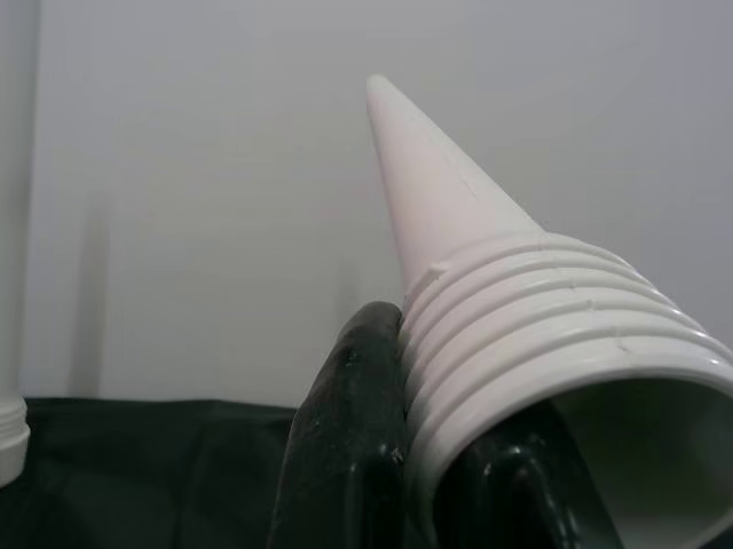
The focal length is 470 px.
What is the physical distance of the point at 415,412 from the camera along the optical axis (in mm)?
64

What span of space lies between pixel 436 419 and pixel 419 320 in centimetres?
1.7

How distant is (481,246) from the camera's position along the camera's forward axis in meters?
0.075

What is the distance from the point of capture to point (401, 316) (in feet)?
0.274

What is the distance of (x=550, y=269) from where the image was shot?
6.7 cm

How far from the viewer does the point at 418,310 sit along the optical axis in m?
0.076

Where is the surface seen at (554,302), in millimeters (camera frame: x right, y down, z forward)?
(25, 5, 61)

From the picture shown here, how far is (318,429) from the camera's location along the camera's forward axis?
59 millimetres

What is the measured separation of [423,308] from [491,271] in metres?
0.013

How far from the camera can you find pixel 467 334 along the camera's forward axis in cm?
6.3

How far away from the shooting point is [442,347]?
0.219ft

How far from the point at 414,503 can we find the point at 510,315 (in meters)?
0.029

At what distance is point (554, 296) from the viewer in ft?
0.205

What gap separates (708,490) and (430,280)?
51mm

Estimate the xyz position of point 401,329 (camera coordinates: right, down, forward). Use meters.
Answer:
(0.006, 0.010, 0.077)

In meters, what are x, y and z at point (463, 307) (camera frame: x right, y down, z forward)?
(0.014, 0.006, 0.066)

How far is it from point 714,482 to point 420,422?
0.045 meters
